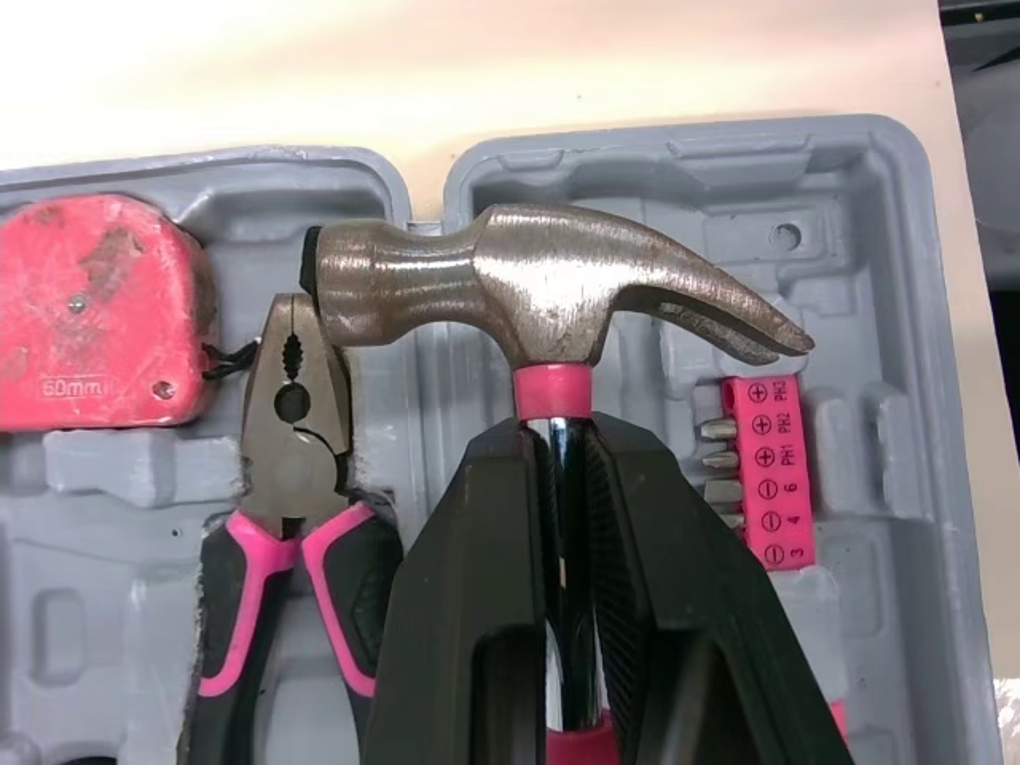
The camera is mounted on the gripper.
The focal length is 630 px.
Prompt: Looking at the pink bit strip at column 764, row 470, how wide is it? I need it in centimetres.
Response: 1.6 cm

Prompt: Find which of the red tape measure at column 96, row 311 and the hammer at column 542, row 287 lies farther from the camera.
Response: the red tape measure

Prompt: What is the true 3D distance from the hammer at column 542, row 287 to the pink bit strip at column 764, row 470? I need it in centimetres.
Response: 8.7 cm

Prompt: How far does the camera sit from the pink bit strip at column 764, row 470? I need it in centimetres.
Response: 14.9 cm

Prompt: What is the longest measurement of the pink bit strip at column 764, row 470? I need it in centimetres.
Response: 4.6 cm

